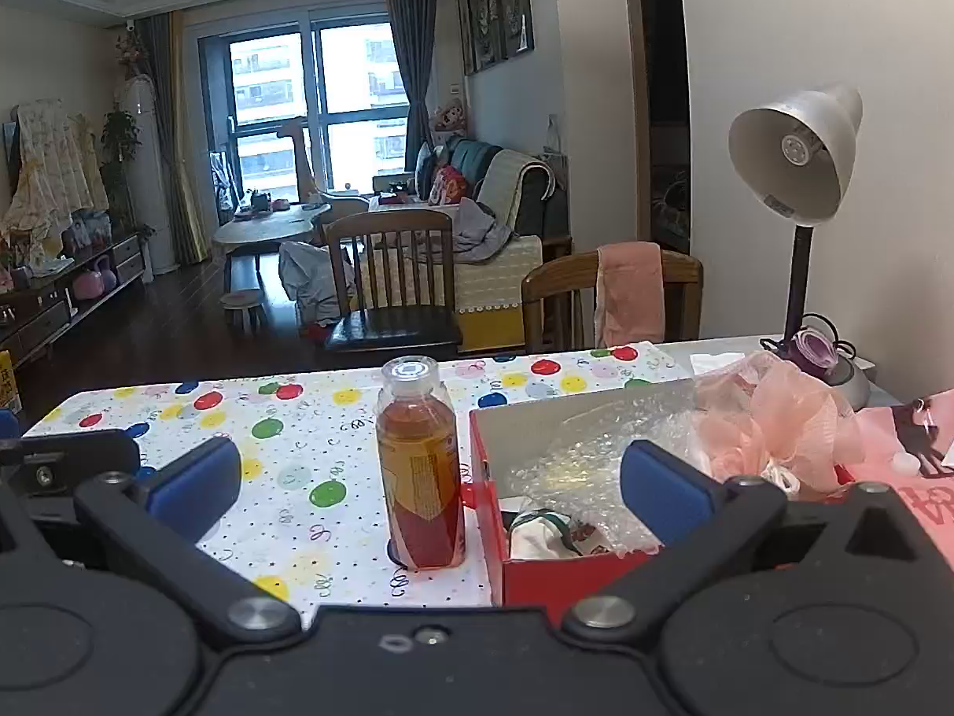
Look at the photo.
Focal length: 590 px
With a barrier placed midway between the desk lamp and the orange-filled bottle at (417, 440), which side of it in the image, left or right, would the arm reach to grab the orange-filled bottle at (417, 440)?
left
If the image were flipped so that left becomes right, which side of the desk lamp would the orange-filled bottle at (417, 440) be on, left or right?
right
